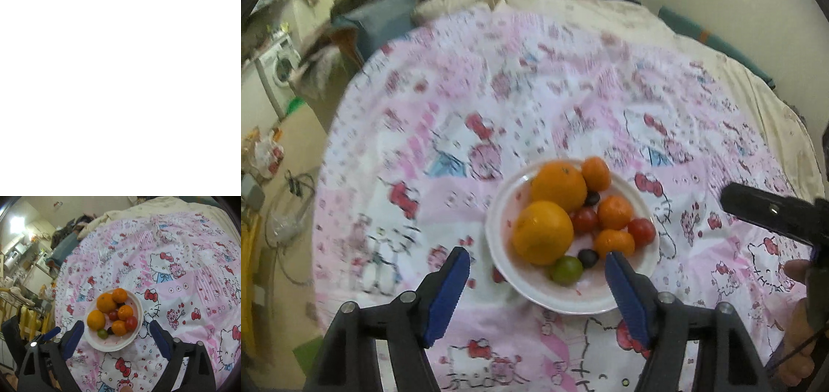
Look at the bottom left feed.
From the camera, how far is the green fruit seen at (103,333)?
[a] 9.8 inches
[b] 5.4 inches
a
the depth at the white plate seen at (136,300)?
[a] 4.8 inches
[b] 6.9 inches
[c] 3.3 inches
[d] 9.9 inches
d
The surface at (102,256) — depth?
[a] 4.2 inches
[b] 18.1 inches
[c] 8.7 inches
b
